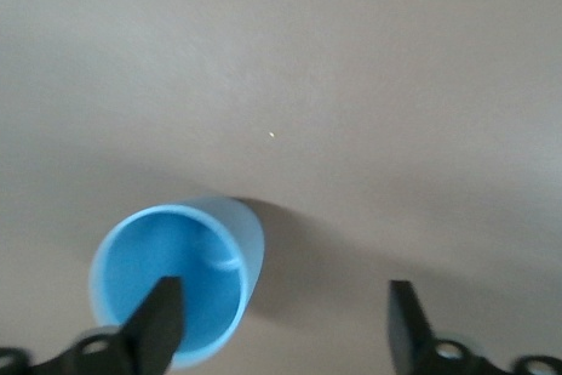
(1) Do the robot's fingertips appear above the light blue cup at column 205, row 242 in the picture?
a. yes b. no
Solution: b
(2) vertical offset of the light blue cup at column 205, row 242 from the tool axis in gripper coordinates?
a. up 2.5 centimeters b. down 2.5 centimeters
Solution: b
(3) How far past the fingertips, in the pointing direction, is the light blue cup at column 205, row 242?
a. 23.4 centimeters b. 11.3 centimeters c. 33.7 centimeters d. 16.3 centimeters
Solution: d
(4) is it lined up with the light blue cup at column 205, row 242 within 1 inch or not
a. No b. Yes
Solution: a
